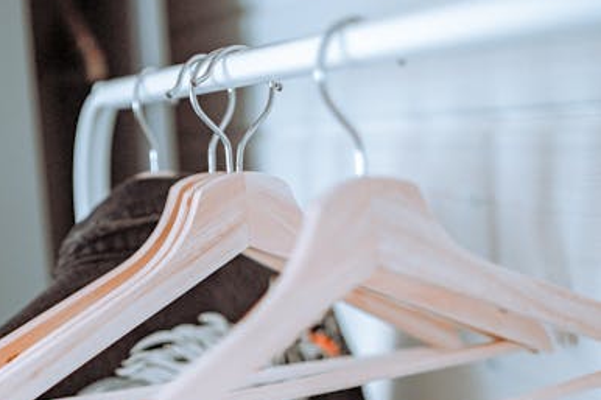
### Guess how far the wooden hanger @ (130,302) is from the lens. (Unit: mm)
965 mm

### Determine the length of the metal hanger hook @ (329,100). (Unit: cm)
8.1 cm

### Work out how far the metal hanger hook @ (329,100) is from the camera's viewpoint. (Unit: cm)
90.5 cm

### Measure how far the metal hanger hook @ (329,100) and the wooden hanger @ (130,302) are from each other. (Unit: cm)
16.7 cm

